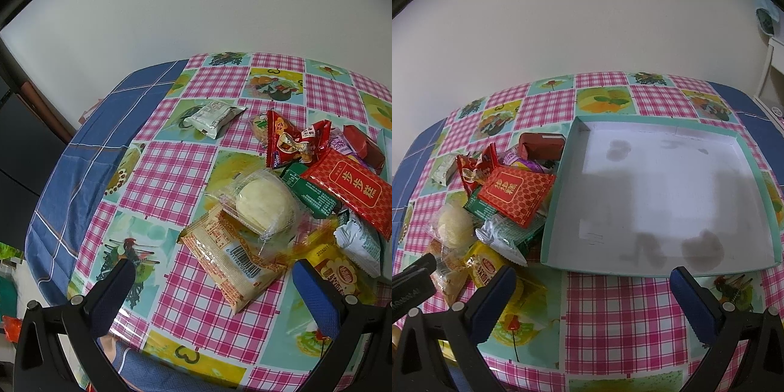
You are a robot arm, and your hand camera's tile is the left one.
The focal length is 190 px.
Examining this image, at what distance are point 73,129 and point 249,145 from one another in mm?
1418

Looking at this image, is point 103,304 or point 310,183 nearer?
point 103,304

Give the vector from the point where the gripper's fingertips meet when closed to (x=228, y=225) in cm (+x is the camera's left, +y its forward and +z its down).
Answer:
(-2.1, 5.4, -1.3)

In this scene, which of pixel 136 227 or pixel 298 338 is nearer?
pixel 298 338

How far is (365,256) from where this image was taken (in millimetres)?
106

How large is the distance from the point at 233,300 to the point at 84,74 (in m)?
1.009

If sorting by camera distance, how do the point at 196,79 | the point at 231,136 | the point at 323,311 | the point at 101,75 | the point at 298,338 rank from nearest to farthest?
the point at 323,311, the point at 298,338, the point at 231,136, the point at 196,79, the point at 101,75

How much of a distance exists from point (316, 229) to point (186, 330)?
0.172 m

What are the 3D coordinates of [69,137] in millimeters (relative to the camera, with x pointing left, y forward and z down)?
(1004, 1159, -474)

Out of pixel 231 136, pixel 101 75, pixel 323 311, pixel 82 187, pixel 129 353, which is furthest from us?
pixel 101 75

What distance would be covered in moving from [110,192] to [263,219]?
24.5cm

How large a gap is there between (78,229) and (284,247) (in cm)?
31.5

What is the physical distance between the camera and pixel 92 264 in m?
0.234

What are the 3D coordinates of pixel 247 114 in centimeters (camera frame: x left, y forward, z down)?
(-8.2, 27.9, -13.6)

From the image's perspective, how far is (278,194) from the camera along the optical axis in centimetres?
15.7

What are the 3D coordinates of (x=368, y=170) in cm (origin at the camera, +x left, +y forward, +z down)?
(-18.1, 13.2, -3.2)

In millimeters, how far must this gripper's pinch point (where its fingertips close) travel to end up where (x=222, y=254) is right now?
34

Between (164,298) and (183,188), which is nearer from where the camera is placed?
(164,298)

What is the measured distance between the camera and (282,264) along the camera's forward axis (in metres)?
0.155

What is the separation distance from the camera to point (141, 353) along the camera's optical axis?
0.151 meters

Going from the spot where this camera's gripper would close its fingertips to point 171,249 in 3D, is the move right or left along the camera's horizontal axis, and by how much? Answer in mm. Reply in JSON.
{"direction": "left", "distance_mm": 42}

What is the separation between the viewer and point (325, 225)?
5.94 inches

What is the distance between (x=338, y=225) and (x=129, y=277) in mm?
185

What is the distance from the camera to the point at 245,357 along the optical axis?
12.5 cm

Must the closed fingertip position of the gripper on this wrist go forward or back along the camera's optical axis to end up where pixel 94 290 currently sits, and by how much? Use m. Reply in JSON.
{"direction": "back", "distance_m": 0.057}

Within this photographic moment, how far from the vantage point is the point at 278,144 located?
192 millimetres

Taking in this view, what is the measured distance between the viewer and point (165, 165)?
27.6 centimetres
